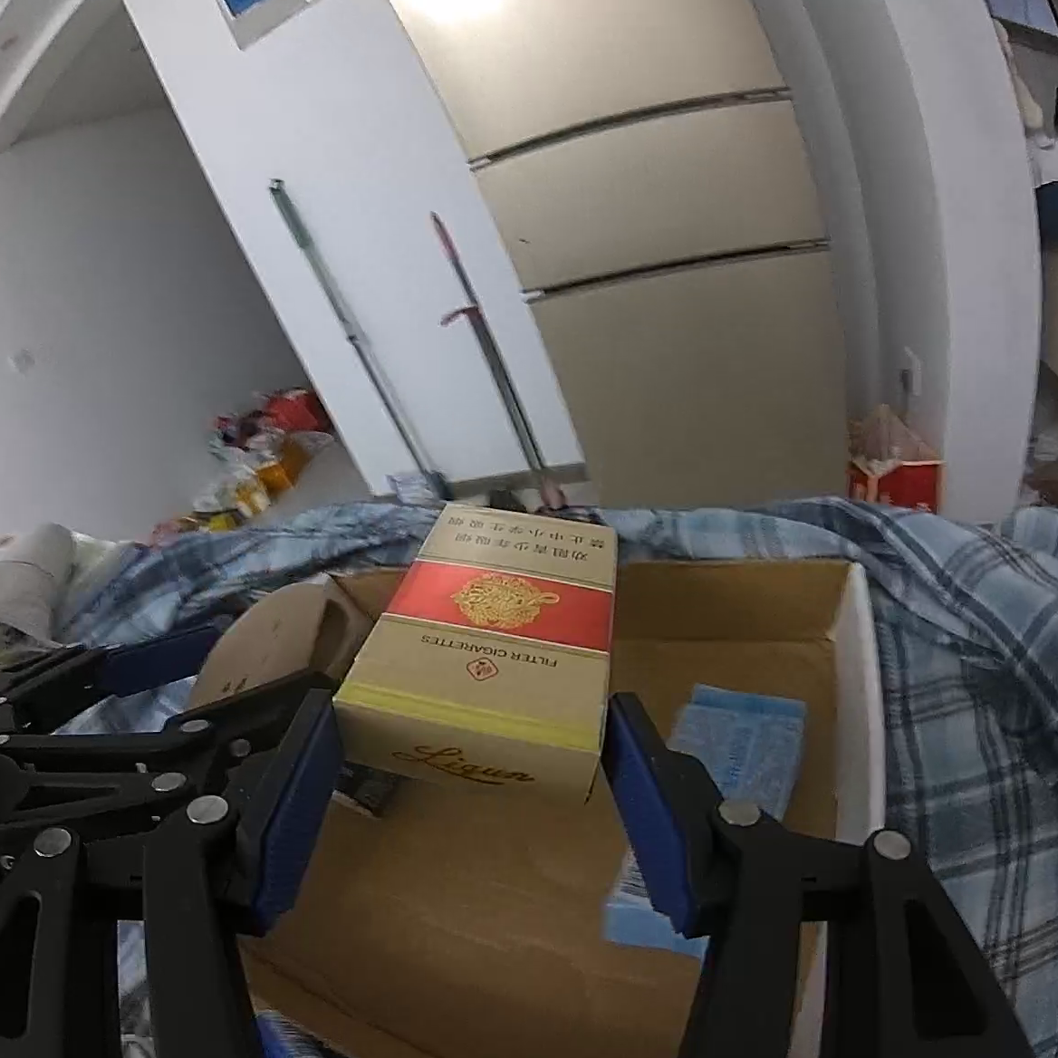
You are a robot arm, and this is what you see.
Question: How far does the light blue packet at (739, 752) sit from the gold-and-red cigarette carton at (485, 643) in centimeters? Roughly is fine. Leave out the unit.
Answer: 9

Question: Looking at the picture, what's the actual width of the gold-and-red cigarette carton at (485, 643) in centimeters? Roughly is fine. Leave out the unit.
Answer: 6

